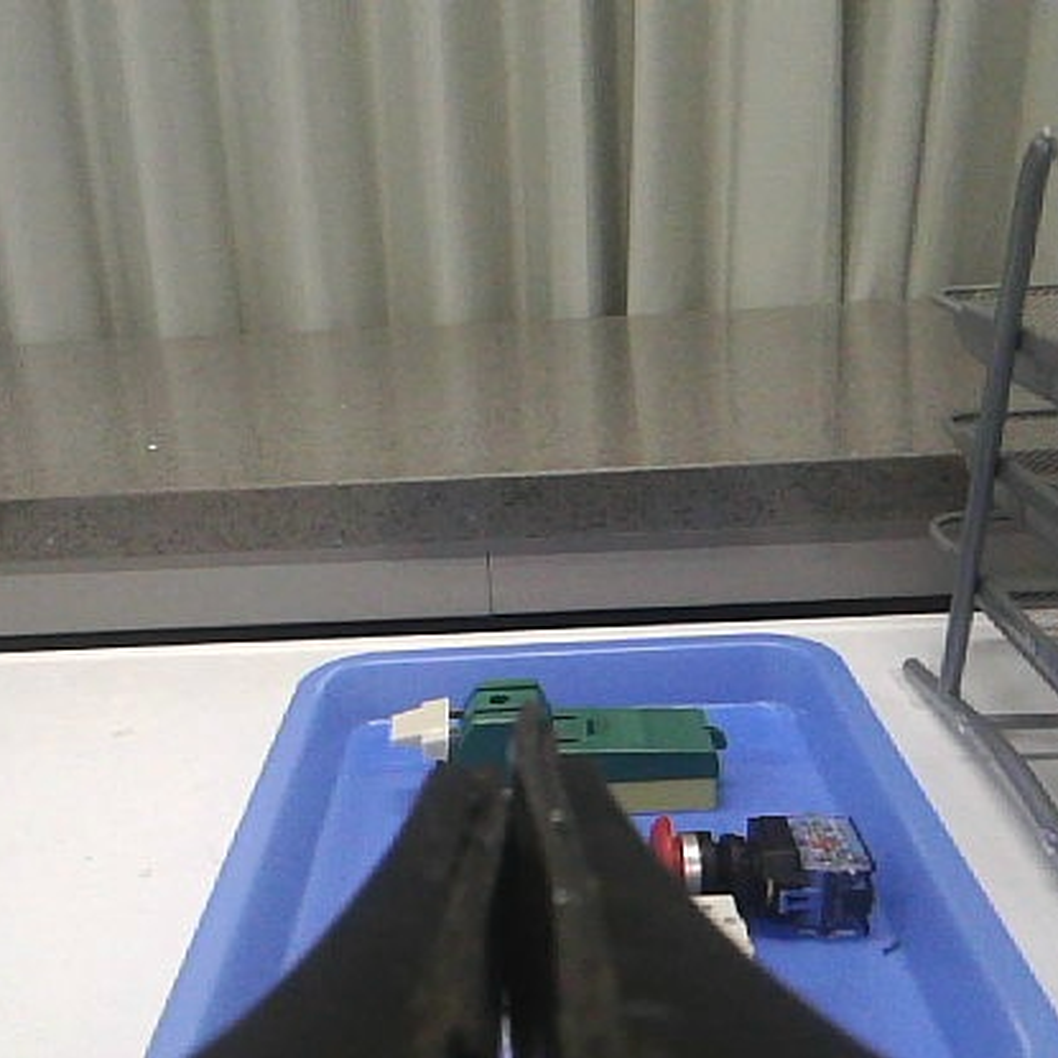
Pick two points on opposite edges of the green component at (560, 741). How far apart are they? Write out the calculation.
Real size ≈ 10.9 cm
Edges: (459, 725), (718, 768)
Size in the image = √((718 − 459)² + (768 − 725)²) = 263 px
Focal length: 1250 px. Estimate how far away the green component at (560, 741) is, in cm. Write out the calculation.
Depth = focal length × real size ÷ size in the image = 1250 × 10.9 ÷ 263 = 51.8 cm
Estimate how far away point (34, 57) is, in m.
1.20
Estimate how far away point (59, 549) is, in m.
0.73
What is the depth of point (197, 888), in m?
0.50
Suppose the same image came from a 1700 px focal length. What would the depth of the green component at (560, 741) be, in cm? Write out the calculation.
Depth = focal length × real size ÷ size in the image = 1700 × 10.9 ÷ 263 = 70.5 cm
